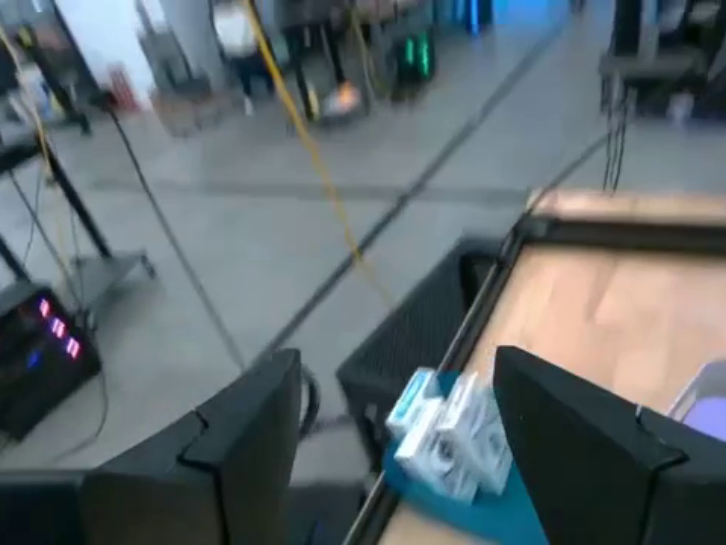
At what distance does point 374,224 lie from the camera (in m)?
2.81

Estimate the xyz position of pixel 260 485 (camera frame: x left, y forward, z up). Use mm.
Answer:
(16, 74, -33)

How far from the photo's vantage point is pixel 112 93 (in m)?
5.46

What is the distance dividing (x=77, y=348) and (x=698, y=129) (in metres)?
3.55

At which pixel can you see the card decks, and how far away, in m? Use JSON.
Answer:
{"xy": [449, 439], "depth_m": 0.433}

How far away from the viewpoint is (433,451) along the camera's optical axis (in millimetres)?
426

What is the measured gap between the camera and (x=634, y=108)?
3.476ft

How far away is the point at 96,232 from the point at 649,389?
309.4 centimetres

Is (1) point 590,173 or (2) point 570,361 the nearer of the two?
(2) point 570,361

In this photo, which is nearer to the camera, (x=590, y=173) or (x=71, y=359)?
(x=71, y=359)

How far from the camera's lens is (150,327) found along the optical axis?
95.63 inches

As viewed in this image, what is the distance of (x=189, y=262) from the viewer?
292.4cm

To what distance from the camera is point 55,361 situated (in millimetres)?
2091

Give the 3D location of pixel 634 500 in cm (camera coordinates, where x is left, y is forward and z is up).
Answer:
(-3.4, 6.2, -2.9)

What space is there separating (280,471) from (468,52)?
5906mm

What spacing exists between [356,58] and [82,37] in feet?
9.82

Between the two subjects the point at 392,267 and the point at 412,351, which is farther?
the point at 392,267

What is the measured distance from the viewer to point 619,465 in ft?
0.21
